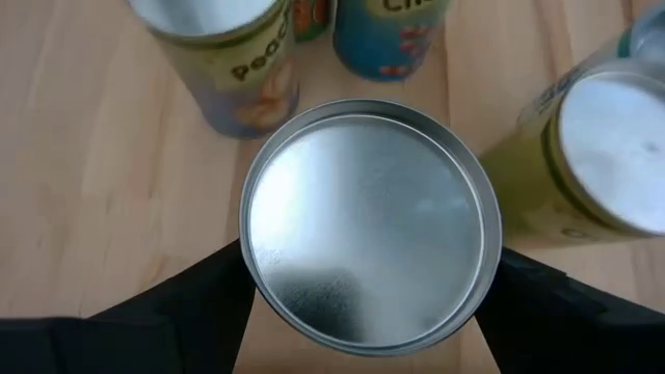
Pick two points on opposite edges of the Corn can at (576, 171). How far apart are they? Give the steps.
Physical size ≈ 6.3 cm
Endpoints: (570, 86), (582, 243)
Size in pixels = √((582 - 570)² + (243 - 86)²) = 157 px
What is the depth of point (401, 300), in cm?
7.8
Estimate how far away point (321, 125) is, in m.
0.09
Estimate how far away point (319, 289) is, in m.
0.08
